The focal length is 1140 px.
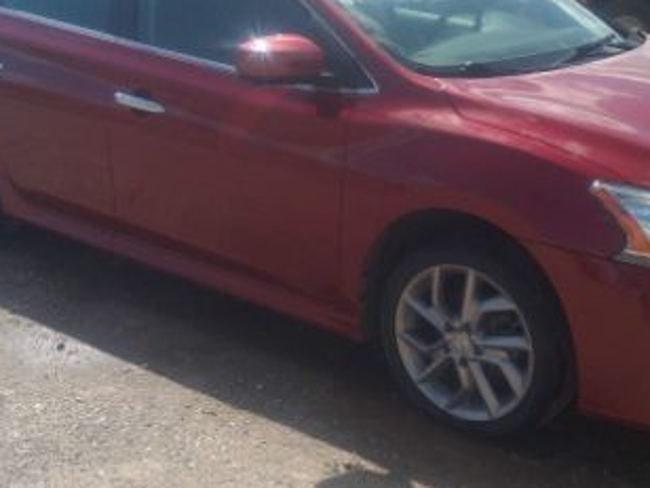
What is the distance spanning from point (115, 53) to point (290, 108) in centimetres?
95

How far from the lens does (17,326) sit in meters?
4.70

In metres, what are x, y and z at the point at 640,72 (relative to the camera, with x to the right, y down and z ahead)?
(1.13, -0.61, 4.03)

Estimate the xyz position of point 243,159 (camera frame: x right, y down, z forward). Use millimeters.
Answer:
(-286, -299, 4056)

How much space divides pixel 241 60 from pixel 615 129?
1225 millimetres

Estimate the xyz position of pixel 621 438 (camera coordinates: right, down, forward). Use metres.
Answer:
(0.98, 0.64, 3.72)

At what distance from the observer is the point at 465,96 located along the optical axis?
143 inches

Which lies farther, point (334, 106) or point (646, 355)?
point (334, 106)

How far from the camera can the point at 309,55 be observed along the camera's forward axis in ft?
12.2

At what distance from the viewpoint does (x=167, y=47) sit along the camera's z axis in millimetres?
4356

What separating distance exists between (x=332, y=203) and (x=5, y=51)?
1942mm

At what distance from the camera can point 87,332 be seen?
4.62 metres

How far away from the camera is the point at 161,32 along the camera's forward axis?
4.40 metres

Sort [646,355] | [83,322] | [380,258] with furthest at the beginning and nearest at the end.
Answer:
[83,322] > [380,258] > [646,355]

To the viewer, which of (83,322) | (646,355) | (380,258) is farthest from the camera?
(83,322)

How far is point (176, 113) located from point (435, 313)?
1.28 m

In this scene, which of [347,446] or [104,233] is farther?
[104,233]

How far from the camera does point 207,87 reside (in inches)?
164

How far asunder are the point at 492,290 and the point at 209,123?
1.26 meters

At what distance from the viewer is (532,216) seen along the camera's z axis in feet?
10.8

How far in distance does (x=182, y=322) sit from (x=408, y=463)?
56.8 inches

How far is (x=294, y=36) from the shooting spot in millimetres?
3836
